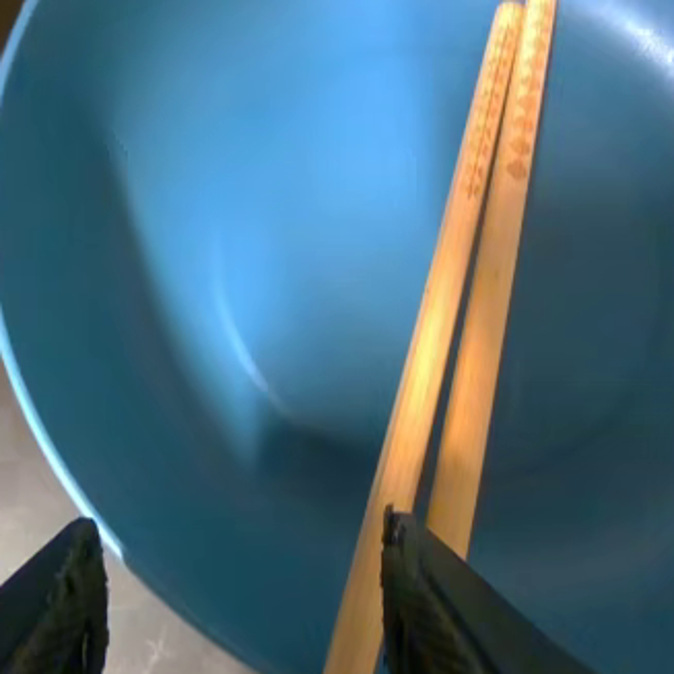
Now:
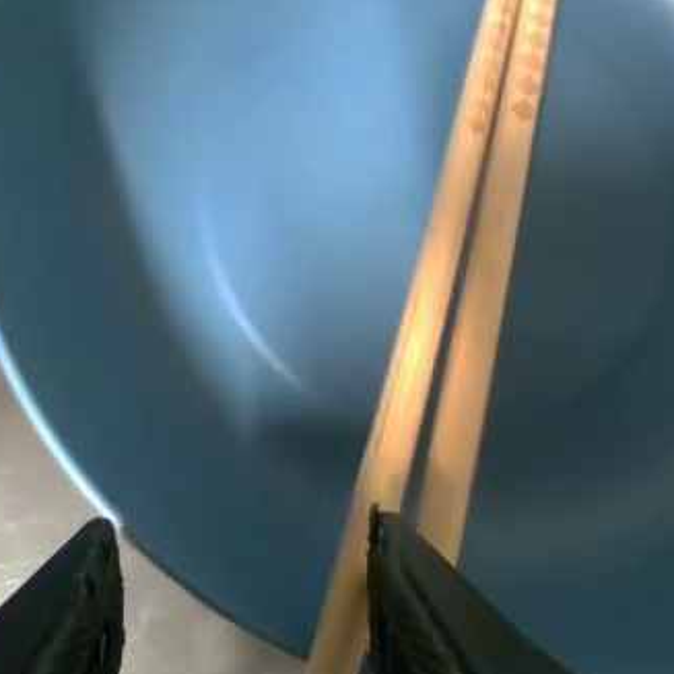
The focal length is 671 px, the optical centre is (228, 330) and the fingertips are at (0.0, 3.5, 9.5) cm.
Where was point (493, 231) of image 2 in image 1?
[490, 285]
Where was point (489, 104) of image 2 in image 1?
[483, 167]
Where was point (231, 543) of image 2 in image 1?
[239, 584]
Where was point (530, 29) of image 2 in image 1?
[522, 93]
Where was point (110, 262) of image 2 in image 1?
[123, 311]
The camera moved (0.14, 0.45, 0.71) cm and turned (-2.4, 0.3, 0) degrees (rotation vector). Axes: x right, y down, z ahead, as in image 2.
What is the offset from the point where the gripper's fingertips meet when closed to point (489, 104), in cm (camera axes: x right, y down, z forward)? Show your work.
Match in image 1: (483, 167)
Lens distortion: small
Without the rotation = (483, 167) rotated by (2.4, -0.3, 0) degrees = (482, 137)
Shift in y = 137 − 104 = 33 px
Pixels from centre = 137 − 330 = -193 px
Depth = (focal length × move down − pixels from centre × move ahead) / shift = (671 × 0.45 − (-193) × 0.71) / 33 = (301.95 − (-137.03)) / 33 = 438.98 / 33 = 13.3 cm
Right of the camera = (x − centre x) × depth / focal length = (489 − 228) × 13.3 / 671 = 5.2 cm
Down from the camera = (y − centre y) × depth / focal length = (104 − 330) × 13.3 / 671 = -4.5 cm
Offset = (right, down, depth) − fingertips = (5.2, -4.5, 13.3) − (0.0, 3.5, 9.5) = (5.2, -8.0, 3.8) cm
Between the fingers? no
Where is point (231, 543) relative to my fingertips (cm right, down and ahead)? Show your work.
Match in image 1: (239, 584)
Lens distortion: small, but the point shifts too little to triangulate reliably
Estimated depth ≈ 11.7 cm
Right of the camera = (x − centre x) × depth / focal length = (231 − 228) × 11.7 / 671 = 0.1 cm
Down from the camera = (y − centre y) × depth / focal length = (543 − 330) × 11.7 / 671 = 3.7 cm
Offset = (right, down, depth) − fingertips = (0.1, 3.7, 11.7) − (0.0, 3.5, 9.5) = (0.1, 0.2, 2.2) cm
Between the fingers? no
